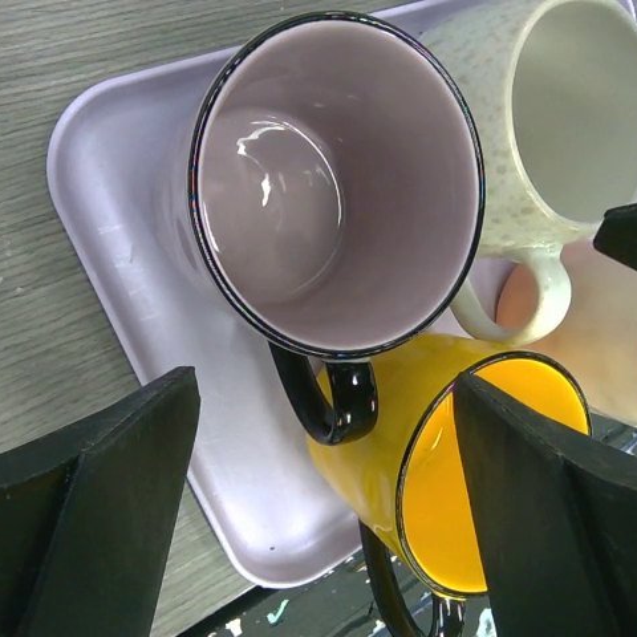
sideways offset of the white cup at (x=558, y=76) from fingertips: Right 9.0 centimeters.
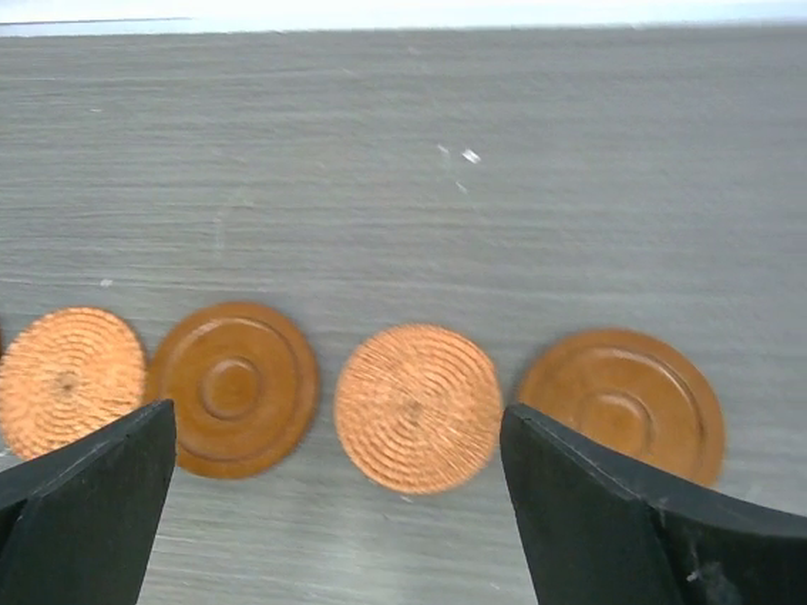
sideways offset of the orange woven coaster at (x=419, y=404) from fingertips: Right 4.6 centimeters.
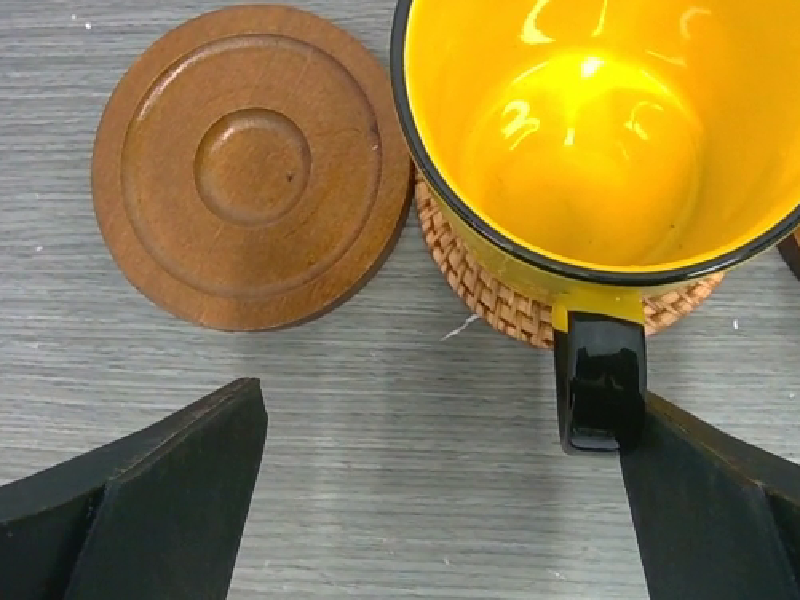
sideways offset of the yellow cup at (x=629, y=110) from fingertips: Right 5.5 centimeters.
